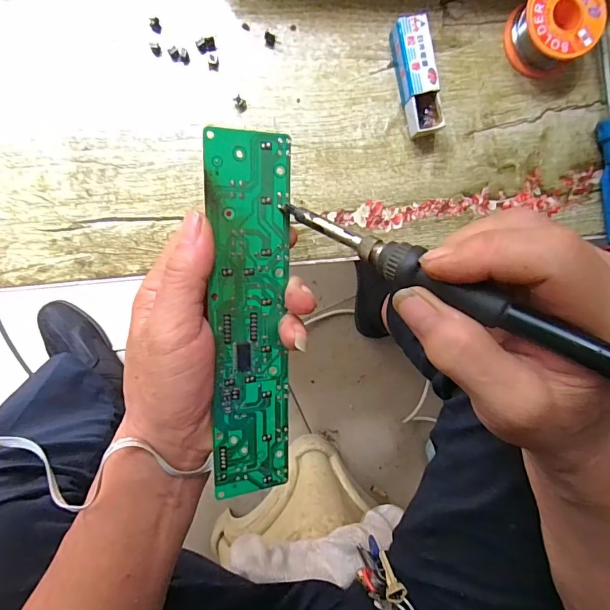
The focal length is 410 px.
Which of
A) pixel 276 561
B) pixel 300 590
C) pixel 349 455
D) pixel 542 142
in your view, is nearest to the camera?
pixel 542 142

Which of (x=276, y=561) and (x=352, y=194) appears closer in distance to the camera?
(x=352, y=194)

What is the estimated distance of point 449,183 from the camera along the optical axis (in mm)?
304

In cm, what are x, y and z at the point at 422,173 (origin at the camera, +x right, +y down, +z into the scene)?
(8.5, -9.5, 30.1)

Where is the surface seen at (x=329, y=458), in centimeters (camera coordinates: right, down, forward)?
(4.4, 28.1, 75.0)

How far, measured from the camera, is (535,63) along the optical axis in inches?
11.86

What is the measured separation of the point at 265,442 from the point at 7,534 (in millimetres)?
191

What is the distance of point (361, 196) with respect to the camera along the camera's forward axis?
29.9cm

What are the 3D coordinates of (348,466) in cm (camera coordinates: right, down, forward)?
(8.7, 32.1, 81.6)

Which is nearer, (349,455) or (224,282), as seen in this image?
(224,282)

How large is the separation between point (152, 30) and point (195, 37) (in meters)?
0.029

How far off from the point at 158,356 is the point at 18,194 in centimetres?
17.5

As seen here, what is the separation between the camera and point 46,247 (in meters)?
0.284

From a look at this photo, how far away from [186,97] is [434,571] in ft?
1.434

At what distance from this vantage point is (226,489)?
9.63 inches

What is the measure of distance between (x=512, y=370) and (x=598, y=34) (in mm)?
256

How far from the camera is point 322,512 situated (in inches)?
24.27

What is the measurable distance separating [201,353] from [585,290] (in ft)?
0.552

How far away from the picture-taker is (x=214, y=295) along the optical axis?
0.741ft

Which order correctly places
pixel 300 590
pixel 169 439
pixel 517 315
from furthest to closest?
1. pixel 300 590
2. pixel 169 439
3. pixel 517 315

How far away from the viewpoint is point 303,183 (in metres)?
0.296

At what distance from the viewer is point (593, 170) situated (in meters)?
0.314

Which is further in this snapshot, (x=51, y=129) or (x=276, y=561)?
(x=276, y=561)
